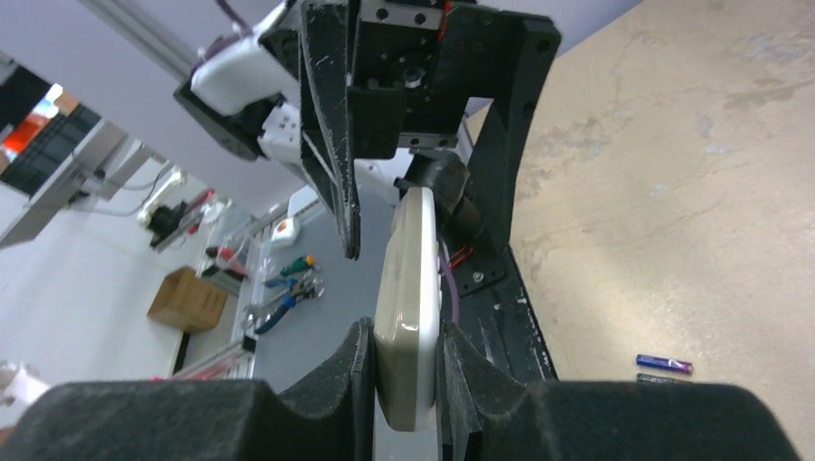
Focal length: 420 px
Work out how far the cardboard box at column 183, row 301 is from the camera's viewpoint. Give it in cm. The camera is separated from the cardboard box at column 183, row 301 by 241 centimetres.
